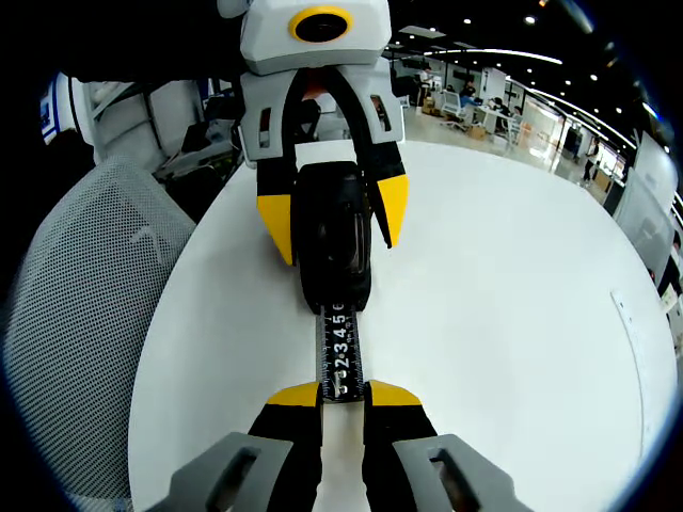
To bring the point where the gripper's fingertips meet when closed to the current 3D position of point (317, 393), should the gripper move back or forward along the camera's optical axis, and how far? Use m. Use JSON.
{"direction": "back", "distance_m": 0.034}

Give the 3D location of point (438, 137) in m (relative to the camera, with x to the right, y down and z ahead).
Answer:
(1.403, -2.025, 2.744)

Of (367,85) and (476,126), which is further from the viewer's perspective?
(476,126)

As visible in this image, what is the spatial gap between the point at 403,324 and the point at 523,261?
16.5 centimetres

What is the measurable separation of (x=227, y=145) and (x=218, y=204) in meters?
0.83

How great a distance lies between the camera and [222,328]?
154mm

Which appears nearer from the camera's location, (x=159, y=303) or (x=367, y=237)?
(x=367, y=237)

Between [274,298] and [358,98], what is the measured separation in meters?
0.15

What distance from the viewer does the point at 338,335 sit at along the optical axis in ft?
0.45

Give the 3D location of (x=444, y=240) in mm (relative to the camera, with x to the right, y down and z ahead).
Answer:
(100, -31, 210)

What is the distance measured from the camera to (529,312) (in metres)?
0.15

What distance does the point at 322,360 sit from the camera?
0.414 feet

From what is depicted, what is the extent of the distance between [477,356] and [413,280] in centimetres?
8.1

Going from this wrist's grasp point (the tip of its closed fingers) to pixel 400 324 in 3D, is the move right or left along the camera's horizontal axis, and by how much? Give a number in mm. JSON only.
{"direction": "right", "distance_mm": 36}

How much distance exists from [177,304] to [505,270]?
316 millimetres

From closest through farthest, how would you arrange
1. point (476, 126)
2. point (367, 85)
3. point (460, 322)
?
point (367, 85), point (460, 322), point (476, 126)

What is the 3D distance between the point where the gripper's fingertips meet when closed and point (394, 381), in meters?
0.03

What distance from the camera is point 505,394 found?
112 millimetres

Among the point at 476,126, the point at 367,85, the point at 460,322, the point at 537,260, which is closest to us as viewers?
the point at 367,85

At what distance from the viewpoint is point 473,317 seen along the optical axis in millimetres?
154

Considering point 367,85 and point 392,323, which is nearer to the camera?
point 367,85

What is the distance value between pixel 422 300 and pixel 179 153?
1.43 m

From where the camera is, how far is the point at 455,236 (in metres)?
0.21

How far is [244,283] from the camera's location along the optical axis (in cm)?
18.2

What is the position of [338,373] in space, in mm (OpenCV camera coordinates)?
(-3, 58, 120)

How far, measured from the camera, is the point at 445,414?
11.0 centimetres

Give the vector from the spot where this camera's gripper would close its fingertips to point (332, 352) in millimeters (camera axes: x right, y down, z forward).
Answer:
(-11, -13, 4)
